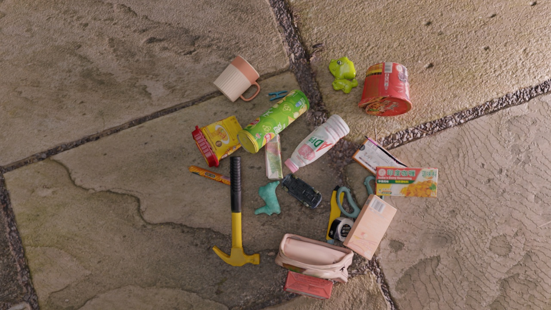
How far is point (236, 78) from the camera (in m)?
1.077
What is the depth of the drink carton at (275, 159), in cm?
109.6
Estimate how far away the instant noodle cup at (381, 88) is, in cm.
106.7
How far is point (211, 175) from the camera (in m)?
1.103
